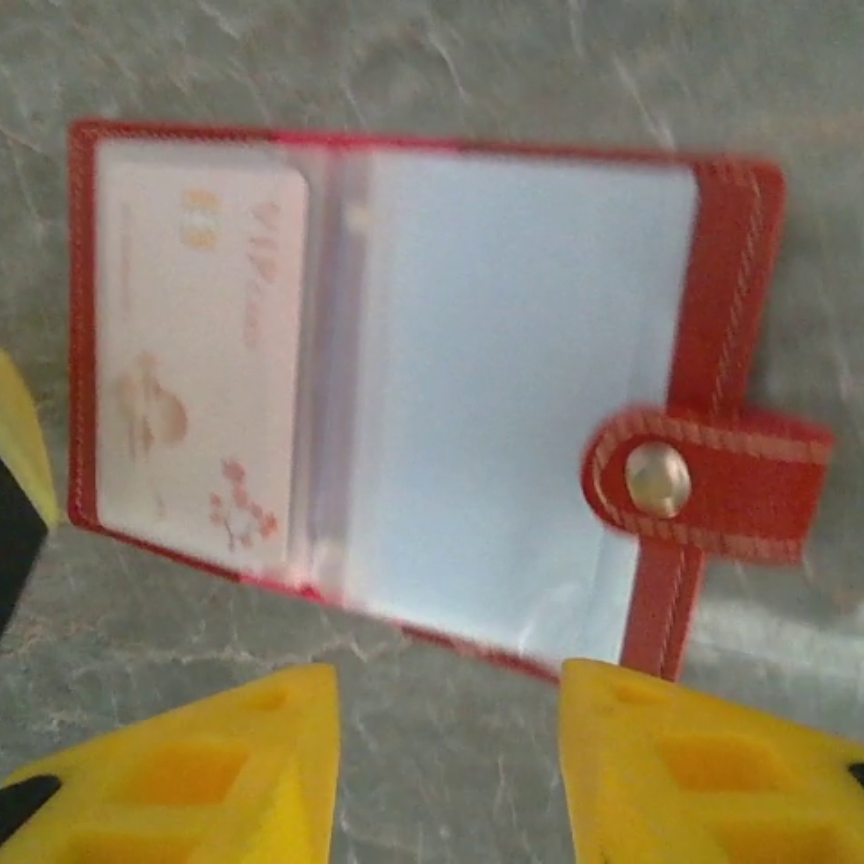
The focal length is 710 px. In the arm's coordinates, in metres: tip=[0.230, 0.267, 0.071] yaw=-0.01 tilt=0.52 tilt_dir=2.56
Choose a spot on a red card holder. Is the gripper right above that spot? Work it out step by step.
Red card holder: at (418, 386)
Where the gripper would land: (555, 563)
Error right in the image ≈ -0.029 m
Error up in the image ≈ 0.034 m
Image right, in the arm's axes = (cos(yaw), sin(yaw)) = (cos(-0.01), sin(-0.01)) = (1.000, -0.010)
Image up, in the arm's axes = (-sin(yaw), cos(yaw)) = (0.010, 1.000)
Move = error right * image right + error up * image up = -0.029 * (1.000, -0.010) + 0.034 * (0.010, 1.000) = (-0.029, 0.034) m
New position = tip + move = (0.230, 0.267) + (-0.029, 0.034) = (0.201, 0.301) m
Length of the move = sqrt((-0.029)^2 + 0.034^2) = 0.045 m
Lined up (within 0.02 m)? 0.045 >= 0.02, so no
